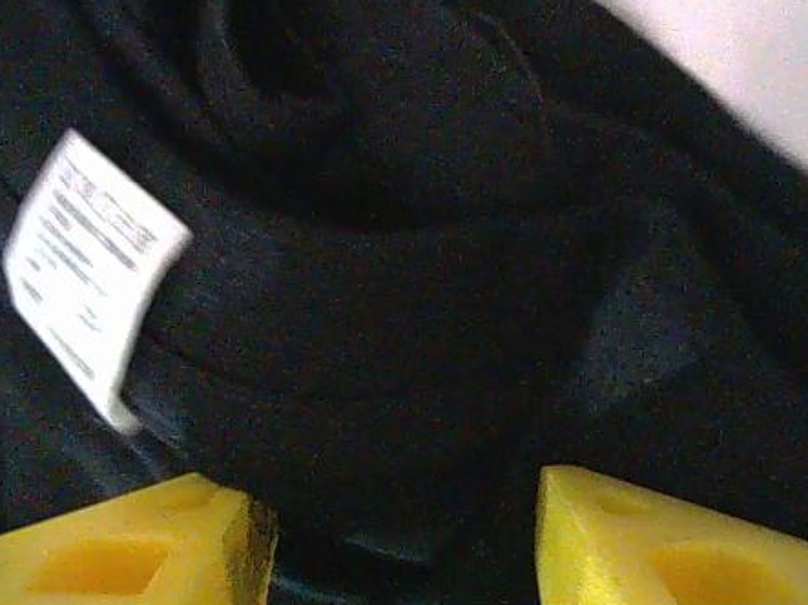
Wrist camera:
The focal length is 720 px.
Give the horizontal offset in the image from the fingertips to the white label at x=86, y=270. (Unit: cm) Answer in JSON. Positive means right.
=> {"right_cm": -3.9}
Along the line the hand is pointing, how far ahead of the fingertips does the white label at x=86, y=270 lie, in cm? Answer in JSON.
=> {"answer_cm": 0.6}
